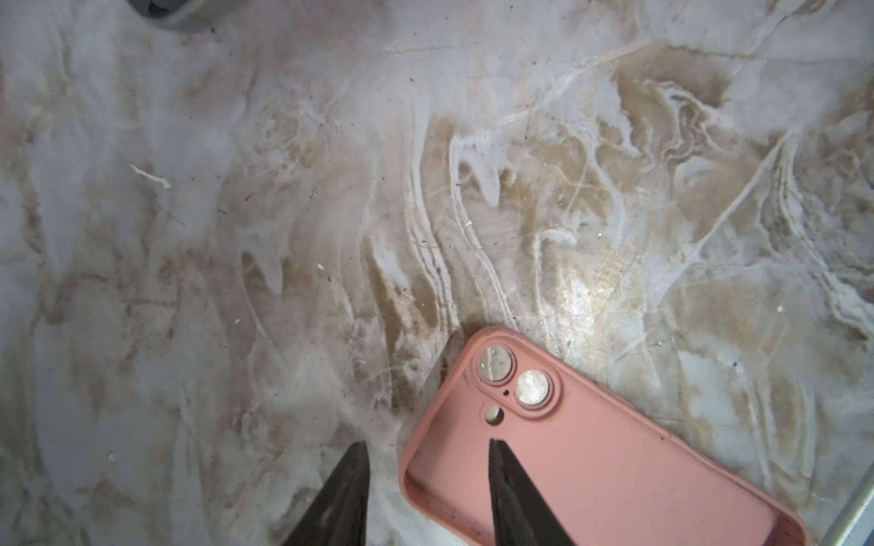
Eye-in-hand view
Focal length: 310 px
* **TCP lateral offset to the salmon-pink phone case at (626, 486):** right: 8.1 centimeters
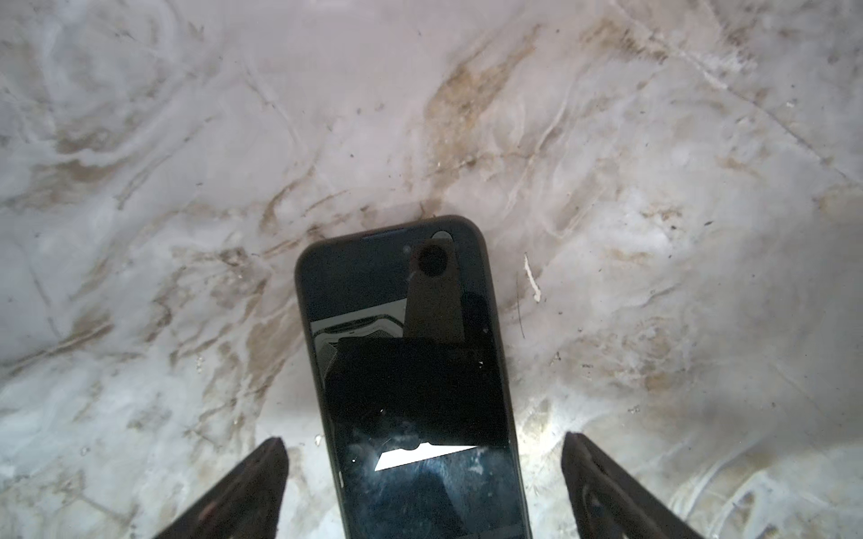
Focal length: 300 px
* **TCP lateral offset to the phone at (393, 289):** left: 1.1 centimeters
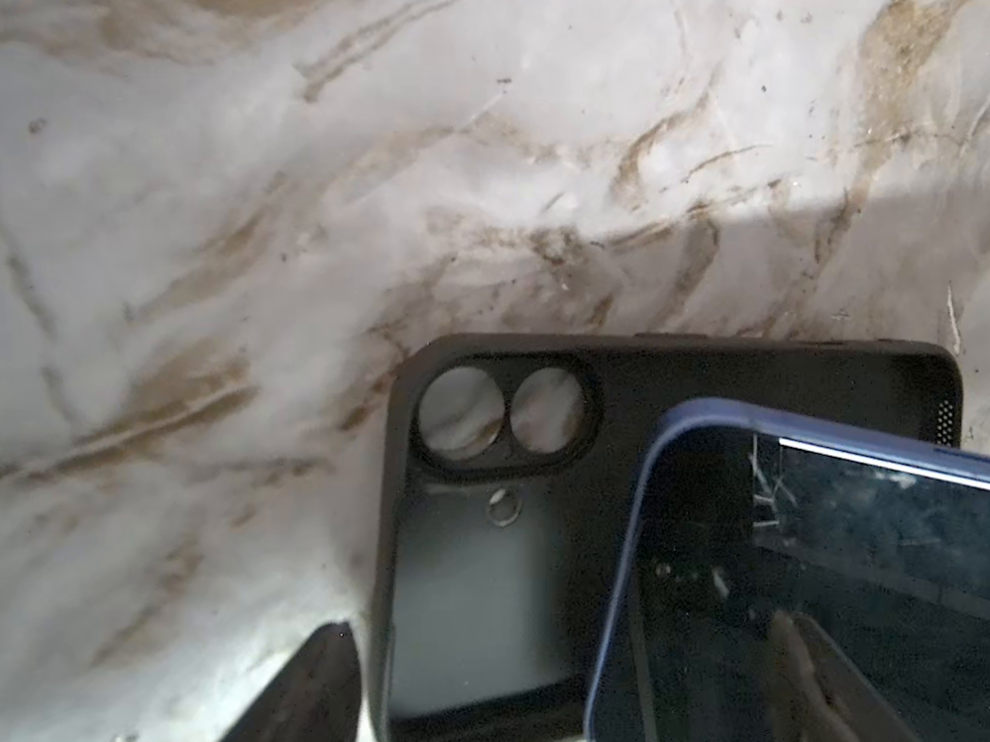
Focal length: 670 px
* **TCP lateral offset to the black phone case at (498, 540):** left: 1.2 centimeters
